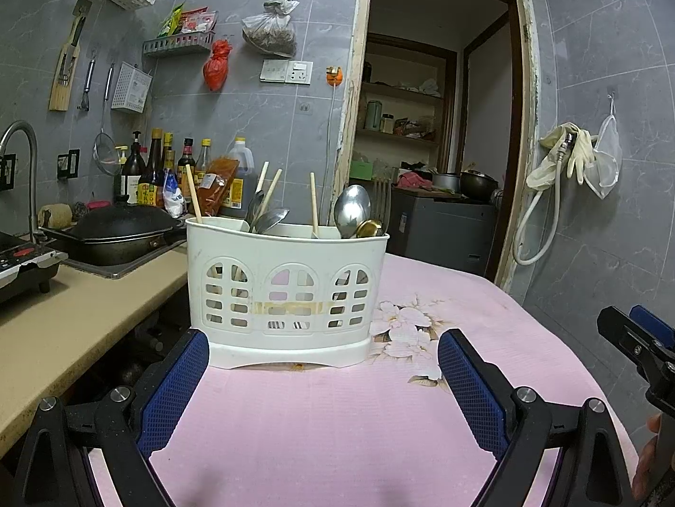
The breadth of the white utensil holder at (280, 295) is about 174 millimeters.
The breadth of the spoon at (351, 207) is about 50 millimeters.
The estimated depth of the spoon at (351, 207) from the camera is 304 millimeters.
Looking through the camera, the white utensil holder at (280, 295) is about 239 millimeters away.
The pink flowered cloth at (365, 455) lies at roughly 166 millimeters from the camera.
